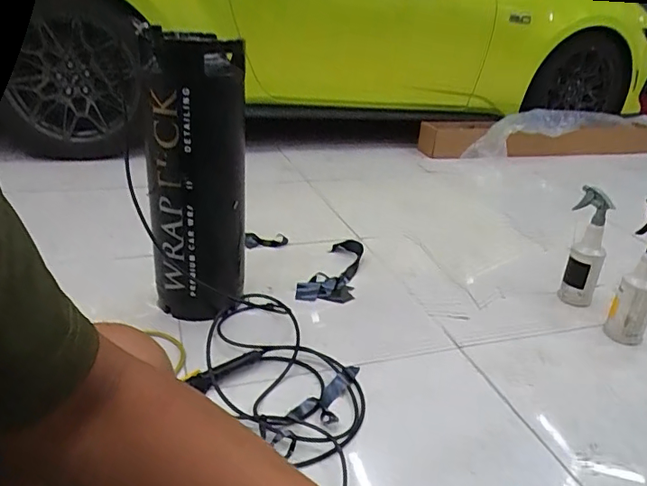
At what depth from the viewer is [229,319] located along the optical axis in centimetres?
124.4

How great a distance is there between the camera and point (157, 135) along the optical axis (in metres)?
1.053

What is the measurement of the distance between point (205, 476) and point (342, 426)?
67.6 centimetres

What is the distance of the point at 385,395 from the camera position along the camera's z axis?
3.458ft

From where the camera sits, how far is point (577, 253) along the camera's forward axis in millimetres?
1384

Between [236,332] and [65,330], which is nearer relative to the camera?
[65,330]

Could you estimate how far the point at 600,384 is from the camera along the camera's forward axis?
1.097 m

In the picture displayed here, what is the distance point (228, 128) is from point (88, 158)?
1.449 m

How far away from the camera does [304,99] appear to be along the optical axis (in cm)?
269.4

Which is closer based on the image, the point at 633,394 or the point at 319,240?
the point at 633,394

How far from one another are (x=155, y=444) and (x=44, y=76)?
245.2 centimetres

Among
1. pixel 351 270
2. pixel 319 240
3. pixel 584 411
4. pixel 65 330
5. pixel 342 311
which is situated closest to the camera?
pixel 65 330

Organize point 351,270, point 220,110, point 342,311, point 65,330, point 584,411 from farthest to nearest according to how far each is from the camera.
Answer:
point 351,270, point 342,311, point 220,110, point 584,411, point 65,330

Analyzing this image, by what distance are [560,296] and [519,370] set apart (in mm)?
414

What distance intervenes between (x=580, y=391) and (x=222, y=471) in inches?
38.82

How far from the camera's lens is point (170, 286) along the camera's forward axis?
1188 millimetres

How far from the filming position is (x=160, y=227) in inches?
44.73

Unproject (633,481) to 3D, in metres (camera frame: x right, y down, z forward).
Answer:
(0.525, 0.402, 0.861)

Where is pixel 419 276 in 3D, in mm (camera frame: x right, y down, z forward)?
(282, 100, 1501)

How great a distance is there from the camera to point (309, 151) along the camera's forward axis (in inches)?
101.13

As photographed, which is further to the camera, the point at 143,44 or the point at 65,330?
the point at 143,44

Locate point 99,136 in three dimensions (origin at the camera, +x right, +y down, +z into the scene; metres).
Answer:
(-1.015, -0.481, 2.305)

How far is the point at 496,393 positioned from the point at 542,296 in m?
0.485
